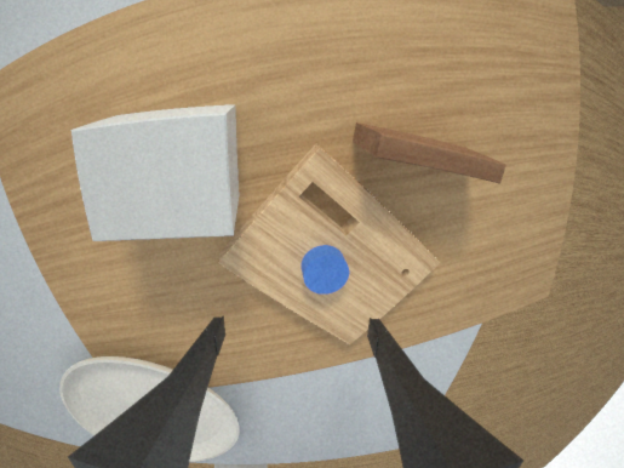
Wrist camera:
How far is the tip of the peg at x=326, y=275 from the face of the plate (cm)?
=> 1.3 centimeters
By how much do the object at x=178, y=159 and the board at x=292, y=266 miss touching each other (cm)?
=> 1.4 centimeters
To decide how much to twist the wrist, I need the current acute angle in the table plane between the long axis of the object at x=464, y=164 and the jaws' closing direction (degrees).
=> 8 degrees
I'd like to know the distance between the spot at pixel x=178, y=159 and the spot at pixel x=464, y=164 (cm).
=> 13.9 centimeters
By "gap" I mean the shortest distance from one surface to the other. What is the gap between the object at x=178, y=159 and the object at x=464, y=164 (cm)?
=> 6.7 centimeters
